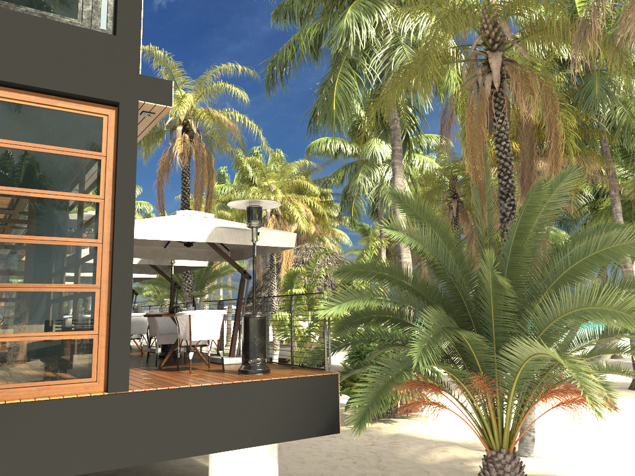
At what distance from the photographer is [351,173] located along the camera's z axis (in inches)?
1382

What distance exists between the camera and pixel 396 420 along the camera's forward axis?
1298cm

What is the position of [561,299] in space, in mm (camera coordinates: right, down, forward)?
(3134, 919, 7062)

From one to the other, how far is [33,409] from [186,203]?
56.8ft

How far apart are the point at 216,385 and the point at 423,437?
6449 millimetres

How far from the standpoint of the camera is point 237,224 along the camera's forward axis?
8.02 metres

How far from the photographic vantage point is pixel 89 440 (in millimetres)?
5140

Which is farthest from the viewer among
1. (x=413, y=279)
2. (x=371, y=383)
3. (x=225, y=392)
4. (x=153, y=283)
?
(x=153, y=283)

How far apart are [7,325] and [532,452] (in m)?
8.32

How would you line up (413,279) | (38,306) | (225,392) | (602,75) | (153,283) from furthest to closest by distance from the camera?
(153,283) → (602,75) → (413,279) → (225,392) → (38,306)

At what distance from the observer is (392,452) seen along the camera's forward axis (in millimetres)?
9773

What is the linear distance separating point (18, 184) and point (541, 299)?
19.4 ft

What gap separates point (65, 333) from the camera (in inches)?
206

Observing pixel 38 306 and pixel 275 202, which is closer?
pixel 38 306

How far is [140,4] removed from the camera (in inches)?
237

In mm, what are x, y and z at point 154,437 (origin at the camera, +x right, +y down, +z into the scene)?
(-1621, 2088, 5455)

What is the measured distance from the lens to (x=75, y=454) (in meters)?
5.06

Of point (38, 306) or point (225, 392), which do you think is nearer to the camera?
point (38, 306)

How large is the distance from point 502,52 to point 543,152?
38.6ft

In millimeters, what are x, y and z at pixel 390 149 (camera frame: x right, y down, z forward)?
(3988, -4295, 30091)

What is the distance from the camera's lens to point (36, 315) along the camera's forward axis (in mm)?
5128

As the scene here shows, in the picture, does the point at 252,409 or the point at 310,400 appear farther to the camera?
the point at 310,400

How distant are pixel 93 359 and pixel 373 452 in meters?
6.10
